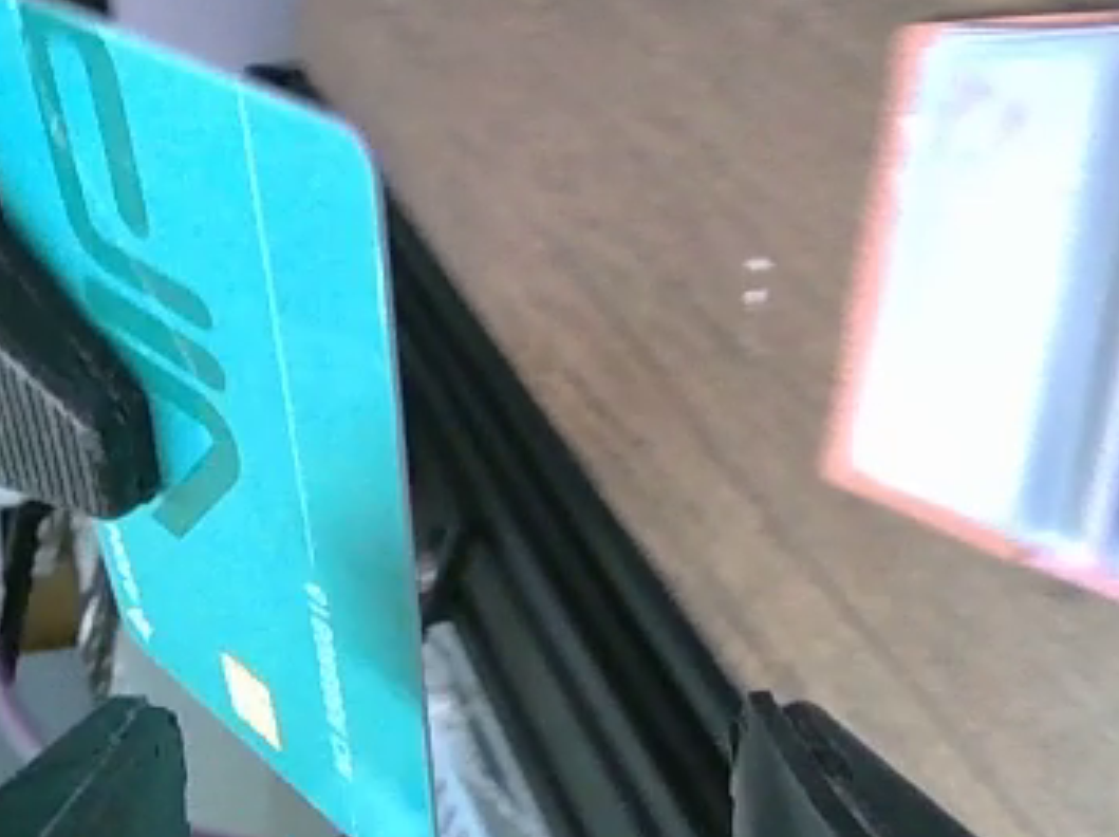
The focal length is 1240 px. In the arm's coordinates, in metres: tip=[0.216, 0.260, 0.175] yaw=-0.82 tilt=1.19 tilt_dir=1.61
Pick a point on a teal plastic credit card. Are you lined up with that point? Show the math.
Teal plastic credit card: pixel (204, 207)
Going straight down, the gripper lands: right of the image
Offset right in the image ≈ 0.004 m
Offset up in the image ≈ 0.041 m
Image right, in the arm's axes = (cos(yaw), sin(yaw)) = (cos(-0.82), sin(-0.82)) = (0.682, -0.731)
Image up, in the arm's axes = (-sin(yaw), cos(yaw)) = (0.731, 0.682)
Move = offset right × image right + offset up × image up = 0.004 × (0.682, -0.731) + 0.041 × (0.731, 0.682) = (0.033, 0.025) m
New position = tip + move = (0.216, 0.260) + (0.033, 0.025) = (0.249, 0.285) m
Distance to move = √(0.033² + 0.025²) = 0.041 m
Lined up (within 0.02 m)? 0.041 ≥ 0.02, so no
